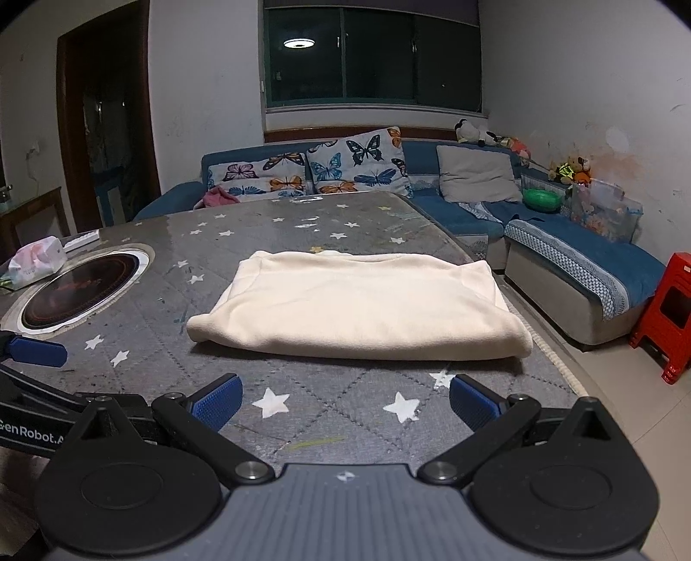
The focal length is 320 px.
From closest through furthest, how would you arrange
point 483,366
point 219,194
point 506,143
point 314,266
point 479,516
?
point 479,516 < point 483,366 < point 314,266 < point 219,194 < point 506,143

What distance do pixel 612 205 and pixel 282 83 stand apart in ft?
8.438

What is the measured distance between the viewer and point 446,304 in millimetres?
255

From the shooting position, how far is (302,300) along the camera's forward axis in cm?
27.5

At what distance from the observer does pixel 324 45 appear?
210.7 centimetres

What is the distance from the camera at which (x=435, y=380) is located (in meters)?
0.222

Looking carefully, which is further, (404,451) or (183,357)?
(183,357)

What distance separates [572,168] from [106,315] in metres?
2.387

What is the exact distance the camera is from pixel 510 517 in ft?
0.125

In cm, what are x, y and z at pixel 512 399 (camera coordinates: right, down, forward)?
(5.2, 3.1, 8.8)

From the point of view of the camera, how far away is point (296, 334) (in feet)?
0.782

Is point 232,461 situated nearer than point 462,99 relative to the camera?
Yes

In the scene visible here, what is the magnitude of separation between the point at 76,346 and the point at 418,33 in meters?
3.241

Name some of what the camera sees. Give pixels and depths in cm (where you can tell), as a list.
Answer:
- blue sofa (562, 242): 124.4 cm
- red stool (665, 315)

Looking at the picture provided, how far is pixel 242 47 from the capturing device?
1522 millimetres

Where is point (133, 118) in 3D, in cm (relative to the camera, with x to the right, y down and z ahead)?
(-260.7, -223.2, 283.7)

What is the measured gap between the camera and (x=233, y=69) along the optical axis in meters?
1.596

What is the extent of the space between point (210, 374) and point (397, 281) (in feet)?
0.612
